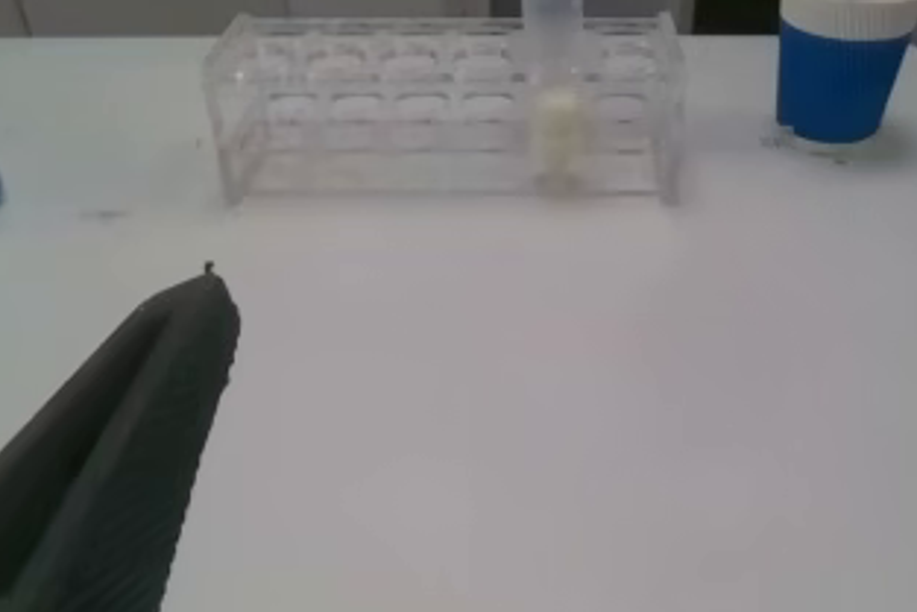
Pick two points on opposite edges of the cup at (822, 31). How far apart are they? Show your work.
Actual size ≈ 6.8 cm
Edges: (780, 16), (901, 61)
Size in pixels = sqrt((901 - 780)^2 + (61 - 16)^2) = 129 px
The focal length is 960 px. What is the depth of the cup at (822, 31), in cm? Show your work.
Distance = focal length * actual size / size in pixels = 960 * 6.8 / 129 = 50.6 cm
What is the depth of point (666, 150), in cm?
48.9
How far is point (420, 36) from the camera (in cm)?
52.4
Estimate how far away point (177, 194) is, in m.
0.51
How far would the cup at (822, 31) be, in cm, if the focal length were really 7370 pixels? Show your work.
Distance = focal length * actual size / size in pixels = 7370 * 6.8 / 129 = 388.5 cm
